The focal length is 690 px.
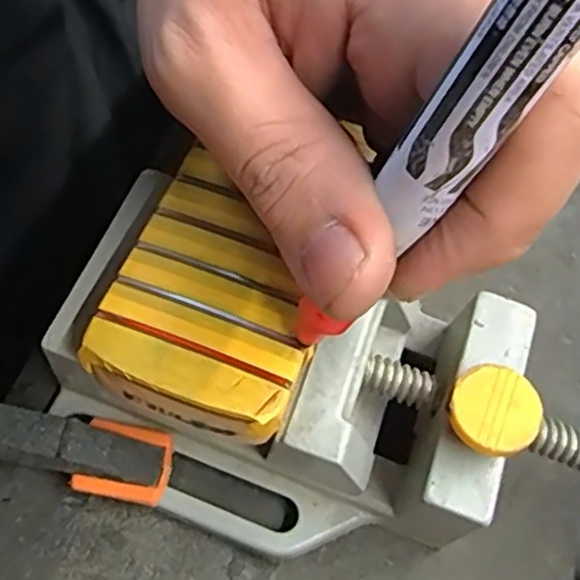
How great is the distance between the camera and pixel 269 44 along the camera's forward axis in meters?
0.142

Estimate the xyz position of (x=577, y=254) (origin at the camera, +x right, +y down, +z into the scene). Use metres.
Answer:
(0.120, -0.015, 0.292)

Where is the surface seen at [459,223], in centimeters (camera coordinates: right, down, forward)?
(3.1, -1.2, 12.9)

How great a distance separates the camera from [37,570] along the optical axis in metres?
0.204

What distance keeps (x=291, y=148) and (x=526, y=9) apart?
5.3cm

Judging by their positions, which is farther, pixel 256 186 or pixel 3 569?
pixel 3 569

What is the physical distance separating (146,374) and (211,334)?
0.065 ft

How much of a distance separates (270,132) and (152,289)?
0.068m

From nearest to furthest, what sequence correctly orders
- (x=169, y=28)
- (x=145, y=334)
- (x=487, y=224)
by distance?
(x=487, y=224), (x=169, y=28), (x=145, y=334)

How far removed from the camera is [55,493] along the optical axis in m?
0.216

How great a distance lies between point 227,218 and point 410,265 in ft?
0.258

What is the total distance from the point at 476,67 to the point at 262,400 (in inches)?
3.95

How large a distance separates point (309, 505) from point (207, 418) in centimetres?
5.4

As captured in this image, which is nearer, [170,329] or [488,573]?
[170,329]

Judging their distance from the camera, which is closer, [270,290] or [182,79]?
[182,79]

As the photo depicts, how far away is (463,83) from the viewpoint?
10.9 centimetres

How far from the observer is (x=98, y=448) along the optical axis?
204mm

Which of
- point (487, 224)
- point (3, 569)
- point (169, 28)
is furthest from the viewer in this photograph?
point (3, 569)

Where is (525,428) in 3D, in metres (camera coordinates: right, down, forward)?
(0.061, 0.036, 0.182)

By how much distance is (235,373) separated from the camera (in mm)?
179

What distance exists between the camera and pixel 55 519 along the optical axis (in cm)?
21.2

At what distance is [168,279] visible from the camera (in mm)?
190

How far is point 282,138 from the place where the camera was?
13.7cm
